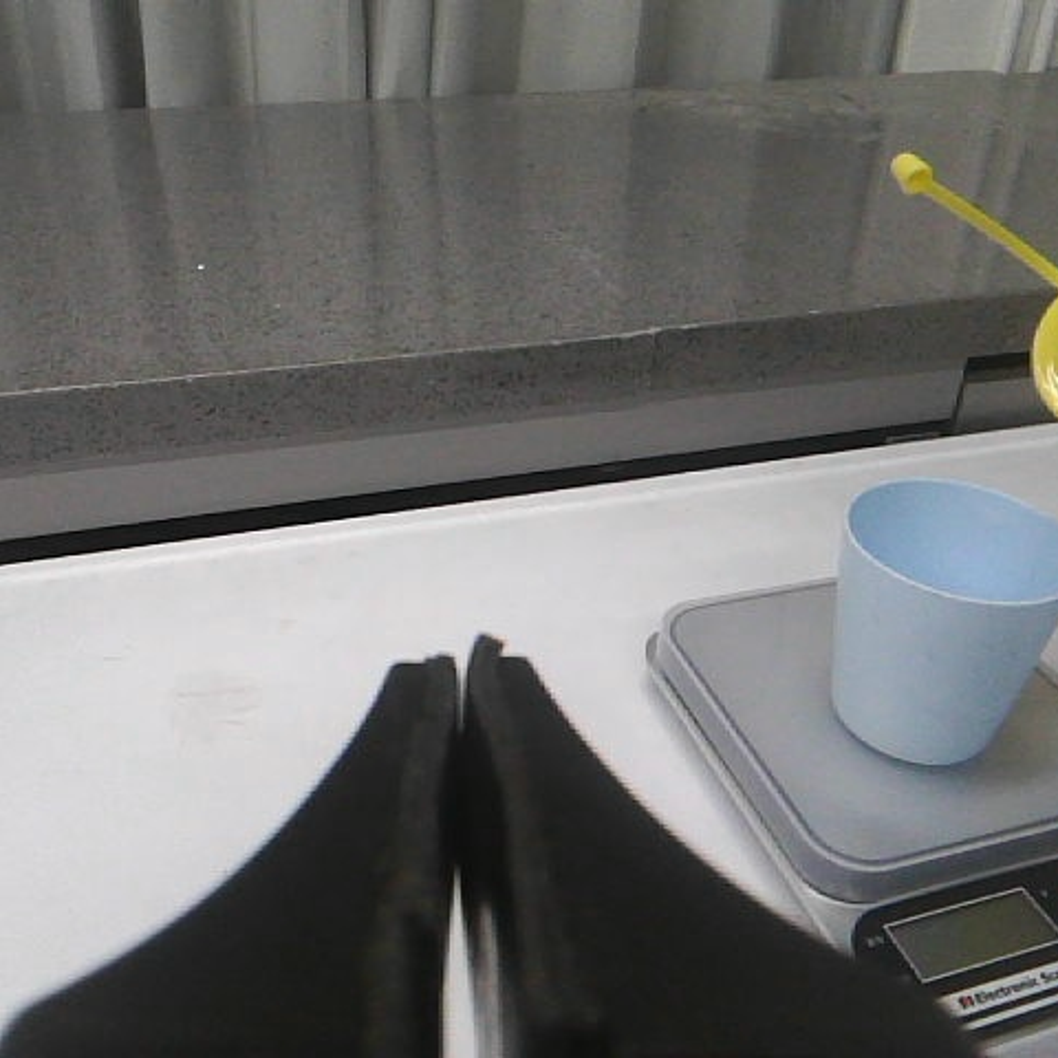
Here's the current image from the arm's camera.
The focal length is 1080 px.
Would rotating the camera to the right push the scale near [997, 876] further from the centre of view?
no

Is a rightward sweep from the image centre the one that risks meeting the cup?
yes

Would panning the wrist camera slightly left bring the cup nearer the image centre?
no

